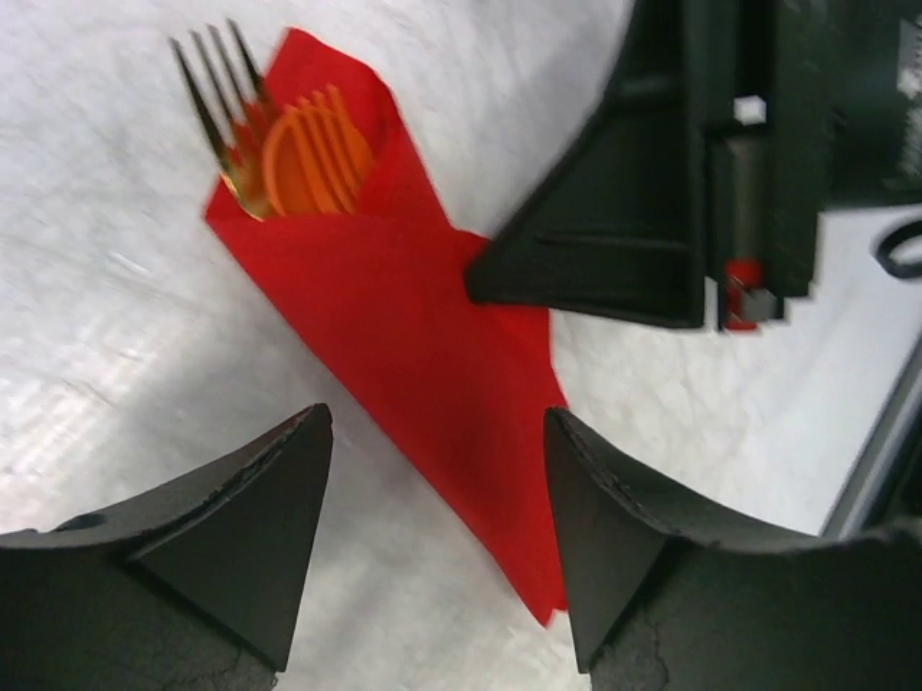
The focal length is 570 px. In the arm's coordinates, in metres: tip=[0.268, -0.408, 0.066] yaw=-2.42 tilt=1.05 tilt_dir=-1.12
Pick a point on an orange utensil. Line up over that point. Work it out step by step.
Orange utensil: pixel (319, 161)
Going straight down, the gripper lands at: (387, 415)
Gap right in the image: about -0.027 m
Gap up in the image: about 0.080 m
Image right, in the arm's axes = (cos(yaw), sin(yaw)) = (cos(-2.42), sin(-2.42)) = (-0.751, -0.661)
Image up, in the arm's axes = (-sin(yaw), cos(yaw)) = (0.661, -0.751)
Move = gap right * image right + gap up * image up = -0.027 * (-0.751, -0.661) + 0.080 * (0.661, -0.751) = (0.073, -0.042) m
Target = tip + move = (0.268, -0.408) + (0.073, -0.042) = (0.341, -0.450) m
Length of the move = sqrt(0.073^2 + (-0.042)^2) = 0.084 m
Already lined up (within 0.02 m)? 0.084 >= 0.02, so no
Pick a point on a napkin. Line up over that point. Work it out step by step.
Napkin: pixel (453, 375)
Going straight down, the gripper lands at: (387, 415)
Gap right in the image: about 0.022 m
Gap up in the image: about 0.015 m
Image right, in the arm's axes = (cos(yaw), sin(yaw)) = (cos(-2.42), sin(-2.42)) = (-0.751, -0.661)
Image up, in the arm's axes = (-sin(yaw), cos(yaw)) = (0.661, -0.751)
Move = gap right * image right + gap up * image up = 0.022 * (-0.751, -0.661) + 0.015 * (0.661, -0.751) = (-0.007, -0.026) m
Target = tip + move = (0.268, -0.408) + (-0.007, -0.026) = (0.261, -0.434) m
Length of the move = sqrt((-0.007)^2 + (-0.026)^2) = 0.027 m
Already lined up (within 0.02 m)? 0.027 >= 0.02, so no
